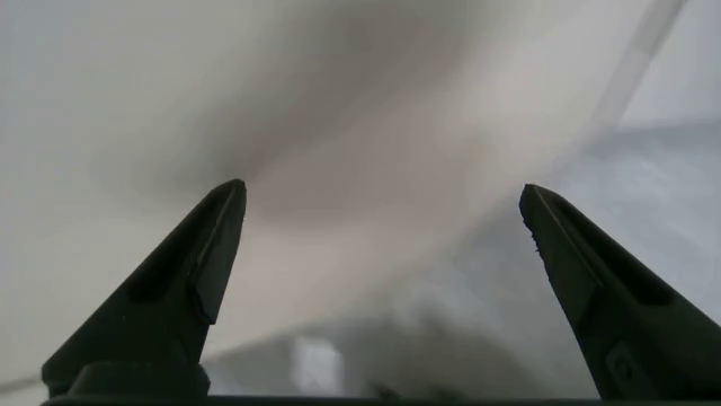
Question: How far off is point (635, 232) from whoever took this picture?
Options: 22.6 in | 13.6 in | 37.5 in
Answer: 22.6 in

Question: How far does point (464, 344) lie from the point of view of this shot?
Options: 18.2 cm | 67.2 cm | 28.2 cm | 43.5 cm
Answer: 67.2 cm

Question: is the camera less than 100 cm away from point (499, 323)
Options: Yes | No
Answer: Yes

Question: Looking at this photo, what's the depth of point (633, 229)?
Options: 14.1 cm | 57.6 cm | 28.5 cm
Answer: 57.6 cm

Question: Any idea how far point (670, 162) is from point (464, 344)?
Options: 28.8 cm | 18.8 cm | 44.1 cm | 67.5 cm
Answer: 44.1 cm

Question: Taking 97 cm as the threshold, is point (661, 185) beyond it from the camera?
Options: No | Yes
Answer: No

